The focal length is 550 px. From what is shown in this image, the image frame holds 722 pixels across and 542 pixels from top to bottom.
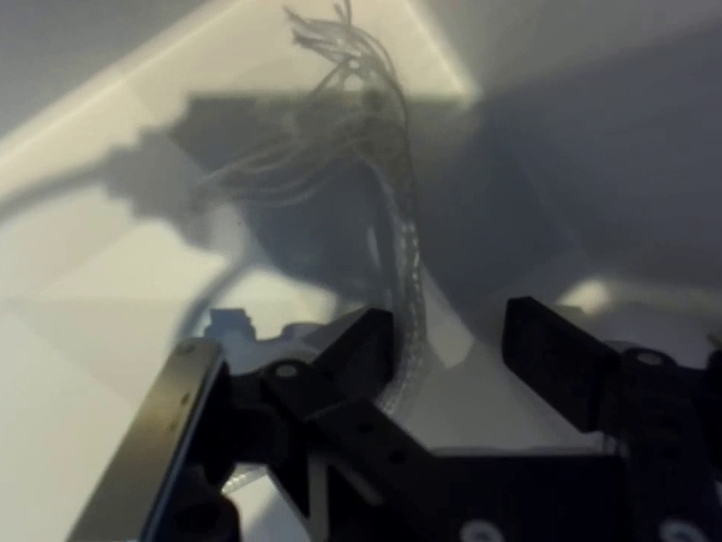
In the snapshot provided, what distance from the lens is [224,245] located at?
16.2cm

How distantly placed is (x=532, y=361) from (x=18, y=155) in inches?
6.02

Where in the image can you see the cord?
(408, 263)

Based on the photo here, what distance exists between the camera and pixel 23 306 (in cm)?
15.6

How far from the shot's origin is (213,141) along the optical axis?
0.522 ft

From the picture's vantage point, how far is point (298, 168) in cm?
16.3

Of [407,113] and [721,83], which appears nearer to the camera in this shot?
[721,83]

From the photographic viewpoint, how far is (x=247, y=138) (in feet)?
0.53

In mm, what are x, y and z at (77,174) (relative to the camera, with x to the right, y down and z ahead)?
(-80, -27, 155)

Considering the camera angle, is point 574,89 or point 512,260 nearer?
point 574,89

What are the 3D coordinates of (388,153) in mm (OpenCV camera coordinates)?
(8, -35, 166)

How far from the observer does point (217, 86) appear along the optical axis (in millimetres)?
158

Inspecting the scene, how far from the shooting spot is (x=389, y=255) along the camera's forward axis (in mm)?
169

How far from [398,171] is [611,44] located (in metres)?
0.06

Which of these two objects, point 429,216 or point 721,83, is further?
point 429,216

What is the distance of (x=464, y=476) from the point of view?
8.9 centimetres

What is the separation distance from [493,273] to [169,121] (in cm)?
10.7

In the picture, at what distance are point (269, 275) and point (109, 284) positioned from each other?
0.05 metres
